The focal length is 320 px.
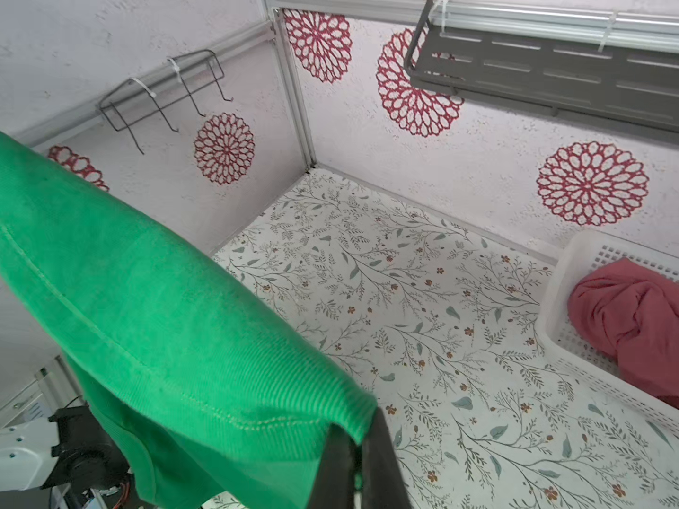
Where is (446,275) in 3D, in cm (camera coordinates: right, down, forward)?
(23.7, 4.2, 68.2)

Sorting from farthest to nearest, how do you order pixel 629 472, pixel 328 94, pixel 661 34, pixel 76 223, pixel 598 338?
pixel 328 94 → pixel 598 338 → pixel 629 472 → pixel 661 34 → pixel 76 223

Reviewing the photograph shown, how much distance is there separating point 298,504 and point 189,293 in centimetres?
9.7

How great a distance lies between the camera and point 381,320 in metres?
0.65

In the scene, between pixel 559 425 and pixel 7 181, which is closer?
pixel 7 181

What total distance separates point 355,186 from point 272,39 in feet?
1.32

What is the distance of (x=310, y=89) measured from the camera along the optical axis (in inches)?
33.93

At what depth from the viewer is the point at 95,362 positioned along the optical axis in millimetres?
122

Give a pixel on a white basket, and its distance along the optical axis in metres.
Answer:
(567, 267), 0.525 metres

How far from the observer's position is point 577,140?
20.36 inches

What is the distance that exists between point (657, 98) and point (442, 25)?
1.047 feet

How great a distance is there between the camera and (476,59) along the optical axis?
19.00 inches

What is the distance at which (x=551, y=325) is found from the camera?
0.51 metres

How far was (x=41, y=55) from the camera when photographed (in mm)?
515

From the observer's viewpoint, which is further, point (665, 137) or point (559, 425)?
point (559, 425)

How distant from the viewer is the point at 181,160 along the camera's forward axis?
753 mm

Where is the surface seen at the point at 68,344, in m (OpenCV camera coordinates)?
(-0.100, 0.031, 0.126)

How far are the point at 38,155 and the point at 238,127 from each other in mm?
733
